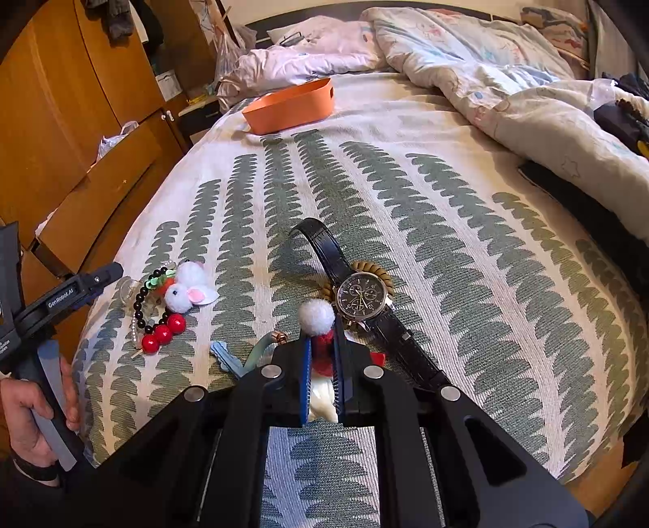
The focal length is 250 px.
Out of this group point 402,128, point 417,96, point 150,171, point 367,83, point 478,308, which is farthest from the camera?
point 150,171

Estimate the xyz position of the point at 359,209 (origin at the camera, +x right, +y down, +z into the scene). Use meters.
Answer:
(0.038, -0.049, 0.237)

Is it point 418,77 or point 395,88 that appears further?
point 395,88

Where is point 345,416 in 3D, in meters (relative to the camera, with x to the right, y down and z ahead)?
(0.007, 0.044, 0.060)

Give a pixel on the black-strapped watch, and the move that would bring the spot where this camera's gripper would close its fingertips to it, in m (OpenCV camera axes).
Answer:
(360, 294), offset (0.028, -0.013, 0.048)

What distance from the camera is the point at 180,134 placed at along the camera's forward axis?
139.6 centimetres

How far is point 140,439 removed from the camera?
0.129 feet

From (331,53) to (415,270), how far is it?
1.018m

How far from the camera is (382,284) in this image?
17.4cm

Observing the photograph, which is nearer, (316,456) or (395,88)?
(316,456)

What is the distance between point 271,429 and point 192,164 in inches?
20.25

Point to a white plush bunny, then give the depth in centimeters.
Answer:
[185,291], 21.9 centimeters

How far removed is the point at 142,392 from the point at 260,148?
44.0 centimetres

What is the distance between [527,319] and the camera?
0.136 m

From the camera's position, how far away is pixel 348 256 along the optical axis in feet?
0.693

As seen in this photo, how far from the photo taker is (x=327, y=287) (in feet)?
0.642

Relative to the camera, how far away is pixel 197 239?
29.9 cm

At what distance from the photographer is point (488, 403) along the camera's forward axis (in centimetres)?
11.5

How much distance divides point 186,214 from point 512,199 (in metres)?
0.445
